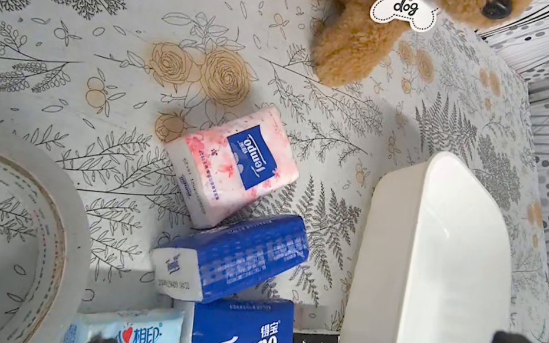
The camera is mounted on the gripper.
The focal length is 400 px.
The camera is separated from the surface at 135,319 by 20 cm.
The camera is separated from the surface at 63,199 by 17 cm.
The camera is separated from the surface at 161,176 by 25 cm.
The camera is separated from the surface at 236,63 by 29 cm.
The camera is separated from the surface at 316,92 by 34 cm.
